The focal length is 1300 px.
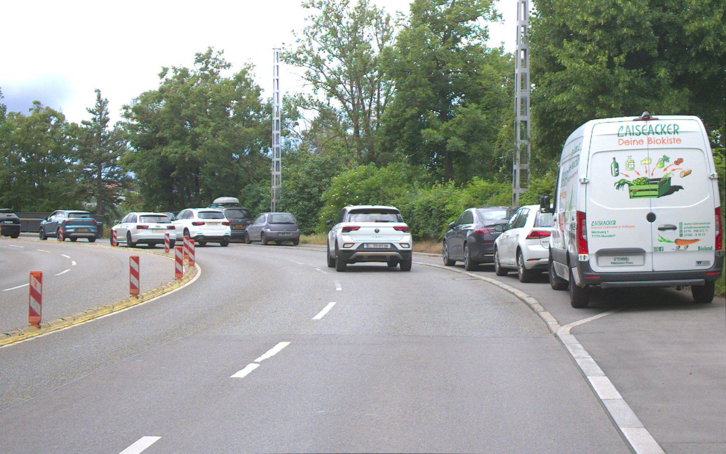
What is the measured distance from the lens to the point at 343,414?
9.54m

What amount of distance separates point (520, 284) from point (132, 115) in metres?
52.7

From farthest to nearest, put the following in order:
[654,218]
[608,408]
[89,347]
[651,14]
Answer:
[651,14], [654,218], [89,347], [608,408]

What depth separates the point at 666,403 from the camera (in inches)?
397

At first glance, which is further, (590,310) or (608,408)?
(590,310)

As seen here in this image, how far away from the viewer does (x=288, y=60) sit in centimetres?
6130

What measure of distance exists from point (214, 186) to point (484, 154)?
25.2 m

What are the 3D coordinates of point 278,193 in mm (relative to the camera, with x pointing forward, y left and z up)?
(61712, 3928, 1381)

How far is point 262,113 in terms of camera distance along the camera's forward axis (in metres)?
64.7

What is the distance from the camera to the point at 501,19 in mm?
51444

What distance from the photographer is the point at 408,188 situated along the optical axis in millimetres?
56082

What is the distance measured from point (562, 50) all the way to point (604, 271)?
56.5ft

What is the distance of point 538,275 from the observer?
79.0ft

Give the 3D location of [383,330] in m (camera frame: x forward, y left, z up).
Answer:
(15.87, -0.28, -1.31)

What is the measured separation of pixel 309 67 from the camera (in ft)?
233

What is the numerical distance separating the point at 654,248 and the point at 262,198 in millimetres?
46898

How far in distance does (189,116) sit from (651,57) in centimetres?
3705

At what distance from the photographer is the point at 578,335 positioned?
14980 mm

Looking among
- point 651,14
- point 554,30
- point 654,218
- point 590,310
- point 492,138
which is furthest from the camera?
point 492,138

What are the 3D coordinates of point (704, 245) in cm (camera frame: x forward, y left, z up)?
(1702, -452, -30)

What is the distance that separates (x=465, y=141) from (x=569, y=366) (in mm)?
35976

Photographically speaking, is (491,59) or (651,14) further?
(491,59)

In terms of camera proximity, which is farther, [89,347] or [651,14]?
[651,14]
